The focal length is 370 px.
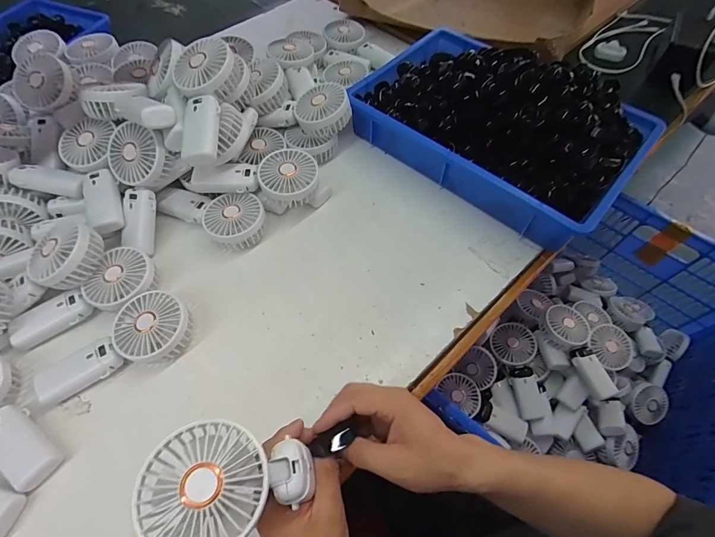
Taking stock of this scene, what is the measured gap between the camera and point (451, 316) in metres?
0.50

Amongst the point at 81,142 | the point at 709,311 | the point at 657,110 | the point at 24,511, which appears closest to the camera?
the point at 24,511

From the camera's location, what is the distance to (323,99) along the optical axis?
58.9cm

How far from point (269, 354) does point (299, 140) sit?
14.17 inches

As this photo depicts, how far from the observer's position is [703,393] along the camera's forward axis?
0.83 m

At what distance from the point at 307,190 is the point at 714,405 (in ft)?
3.19

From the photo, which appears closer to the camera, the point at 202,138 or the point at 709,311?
the point at 202,138

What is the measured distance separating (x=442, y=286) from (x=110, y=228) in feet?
1.54

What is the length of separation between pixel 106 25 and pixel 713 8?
1.32 m

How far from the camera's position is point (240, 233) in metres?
0.53

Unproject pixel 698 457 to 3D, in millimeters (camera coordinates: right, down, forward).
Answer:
(707, 391, 773)

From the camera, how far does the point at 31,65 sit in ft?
1.91

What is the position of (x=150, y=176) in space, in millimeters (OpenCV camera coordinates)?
(-289, -129, 520)

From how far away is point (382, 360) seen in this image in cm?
47.1

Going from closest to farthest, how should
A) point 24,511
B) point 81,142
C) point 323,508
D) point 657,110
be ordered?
1. point 323,508
2. point 24,511
3. point 81,142
4. point 657,110

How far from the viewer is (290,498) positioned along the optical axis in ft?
0.88

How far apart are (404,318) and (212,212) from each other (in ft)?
1.04

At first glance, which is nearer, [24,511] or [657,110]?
[24,511]

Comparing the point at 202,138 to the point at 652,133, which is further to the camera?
the point at 652,133

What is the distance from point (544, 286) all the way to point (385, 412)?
2.588 ft

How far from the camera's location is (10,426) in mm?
408

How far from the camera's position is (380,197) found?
611mm

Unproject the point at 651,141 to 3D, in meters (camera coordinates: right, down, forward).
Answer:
(0.428, -0.186, 0.543)
